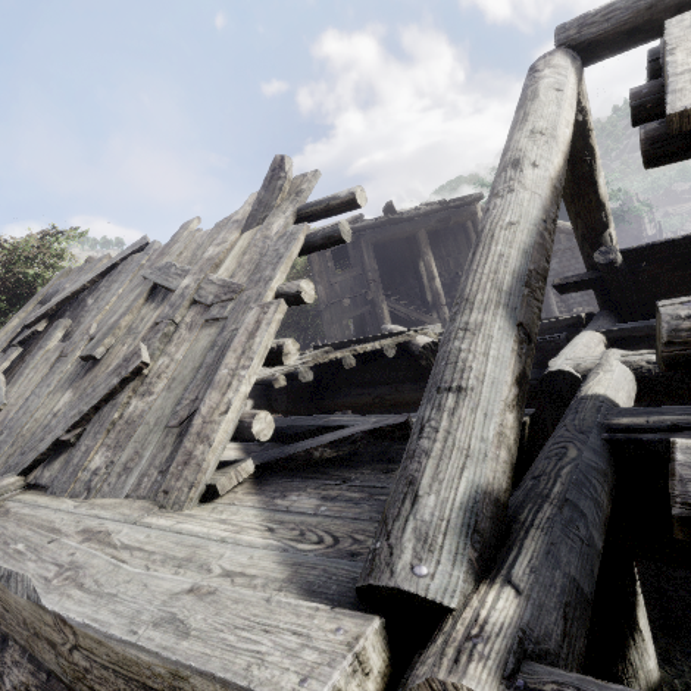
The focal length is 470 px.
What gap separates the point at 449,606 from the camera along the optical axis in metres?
1.44

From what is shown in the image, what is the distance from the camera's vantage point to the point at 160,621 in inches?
67.4

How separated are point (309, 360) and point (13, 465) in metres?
4.18

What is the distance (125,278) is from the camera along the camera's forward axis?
7.00 metres

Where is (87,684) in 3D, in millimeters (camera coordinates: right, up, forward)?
(-1113, -1461, 1853)

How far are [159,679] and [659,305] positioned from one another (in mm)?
2095

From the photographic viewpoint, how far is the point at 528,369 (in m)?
2.27

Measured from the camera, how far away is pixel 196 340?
462 centimetres

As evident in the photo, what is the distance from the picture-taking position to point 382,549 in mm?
1609

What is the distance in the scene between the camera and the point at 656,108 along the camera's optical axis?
3136mm

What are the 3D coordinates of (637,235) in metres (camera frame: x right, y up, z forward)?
(31.54, 11.75, 55.36)

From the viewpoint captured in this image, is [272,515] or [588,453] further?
[272,515]

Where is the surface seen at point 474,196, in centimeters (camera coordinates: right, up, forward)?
(485, 569, 1903)

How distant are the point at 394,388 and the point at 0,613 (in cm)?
650

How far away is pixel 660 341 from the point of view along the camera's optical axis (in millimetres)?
1543

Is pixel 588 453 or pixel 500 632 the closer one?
pixel 500 632

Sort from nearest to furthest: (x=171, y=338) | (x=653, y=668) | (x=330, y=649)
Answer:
1. (x=330, y=649)
2. (x=653, y=668)
3. (x=171, y=338)

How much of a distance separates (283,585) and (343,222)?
3723 mm

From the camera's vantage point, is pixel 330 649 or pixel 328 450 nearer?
pixel 330 649

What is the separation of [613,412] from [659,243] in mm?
4479

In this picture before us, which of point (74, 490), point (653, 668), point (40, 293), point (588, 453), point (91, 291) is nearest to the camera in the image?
point (588, 453)

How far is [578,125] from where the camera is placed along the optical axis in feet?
17.4

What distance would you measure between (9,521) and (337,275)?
16.7m
